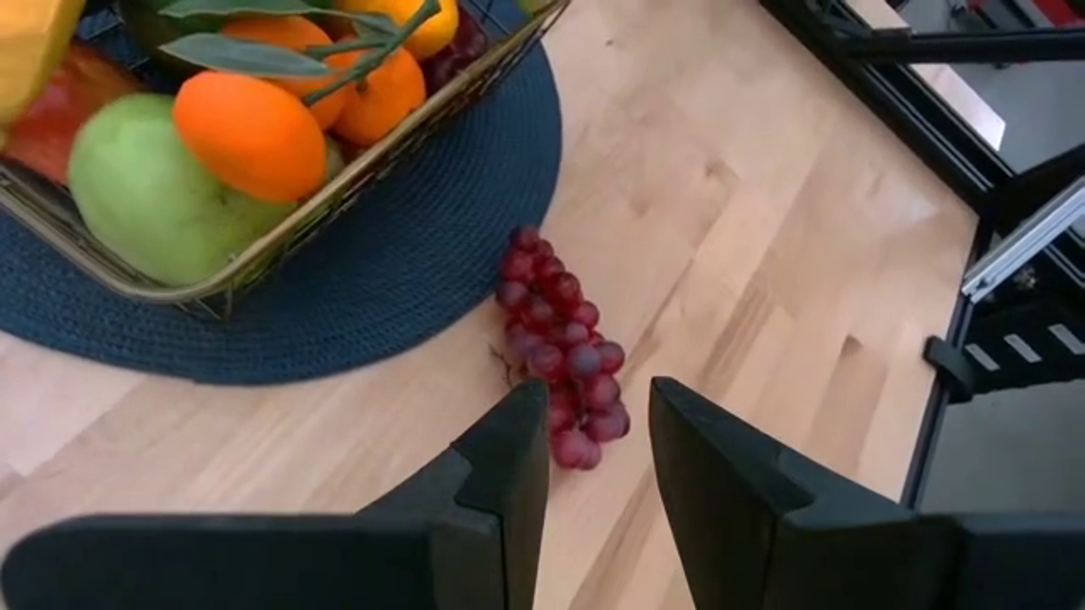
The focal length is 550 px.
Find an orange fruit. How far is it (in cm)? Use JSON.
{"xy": [250, 133], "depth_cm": 15.4}
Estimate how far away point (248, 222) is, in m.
0.198
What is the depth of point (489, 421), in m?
0.085
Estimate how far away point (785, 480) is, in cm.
6.5
